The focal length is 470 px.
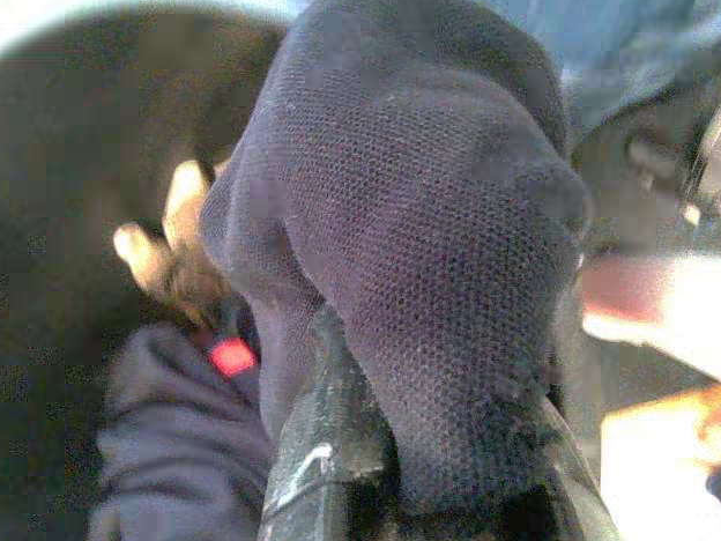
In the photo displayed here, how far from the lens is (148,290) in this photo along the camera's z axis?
293mm

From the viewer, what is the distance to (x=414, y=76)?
7.3 centimetres

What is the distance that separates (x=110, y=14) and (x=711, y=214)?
33.02 inches

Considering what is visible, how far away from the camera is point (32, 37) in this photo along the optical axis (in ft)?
0.520

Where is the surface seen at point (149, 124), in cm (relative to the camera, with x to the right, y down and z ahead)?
(-10.2, -7.1, 22.9)

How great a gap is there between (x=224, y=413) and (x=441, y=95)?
205mm

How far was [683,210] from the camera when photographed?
773 mm

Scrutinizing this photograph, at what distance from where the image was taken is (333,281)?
6.6 cm

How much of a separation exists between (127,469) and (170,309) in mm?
106

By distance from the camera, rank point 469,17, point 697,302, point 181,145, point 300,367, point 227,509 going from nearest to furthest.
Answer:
point 469,17 < point 300,367 < point 227,509 < point 181,145 < point 697,302

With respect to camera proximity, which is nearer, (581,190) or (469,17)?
(581,190)

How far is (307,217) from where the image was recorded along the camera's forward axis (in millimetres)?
70

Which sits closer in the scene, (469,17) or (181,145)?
(469,17)

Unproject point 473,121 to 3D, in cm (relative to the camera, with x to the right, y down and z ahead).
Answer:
(1.5, -2.0, 6.2)

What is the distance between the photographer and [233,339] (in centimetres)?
25.1

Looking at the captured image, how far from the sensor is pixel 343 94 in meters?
0.071

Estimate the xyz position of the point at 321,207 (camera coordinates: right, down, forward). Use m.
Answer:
(-0.006, -0.009, 0.068)

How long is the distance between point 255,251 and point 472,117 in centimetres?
5.2

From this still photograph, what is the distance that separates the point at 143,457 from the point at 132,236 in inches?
5.21

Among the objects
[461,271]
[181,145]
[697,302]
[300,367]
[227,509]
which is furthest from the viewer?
[697,302]

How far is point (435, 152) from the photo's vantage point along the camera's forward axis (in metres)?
0.060

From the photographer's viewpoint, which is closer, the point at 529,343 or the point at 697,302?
the point at 529,343
